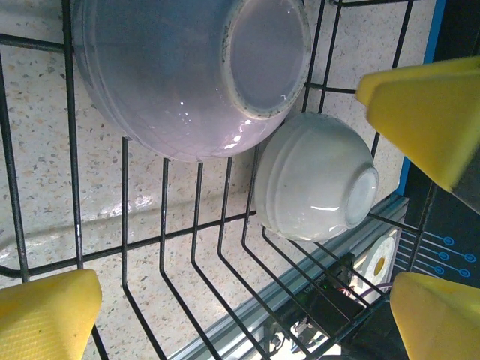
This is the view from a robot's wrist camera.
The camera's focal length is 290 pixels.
1. If the white bowl at pixel <317, 179> slid sideways at a constant speed, which way, left or right, would get it out of the photo later? Answer in JSON.
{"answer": "left"}
2. Should a person facing the camera turn left to look at the white bowl at pixel <317, 179>? Answer in JSON.
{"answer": "yes"}
3. If I push the dish rack at pixel <24, 43> from its left side, will it move toward the centre or away from the centre of the photo? Answer in JSON.
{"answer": "toward the centre"}
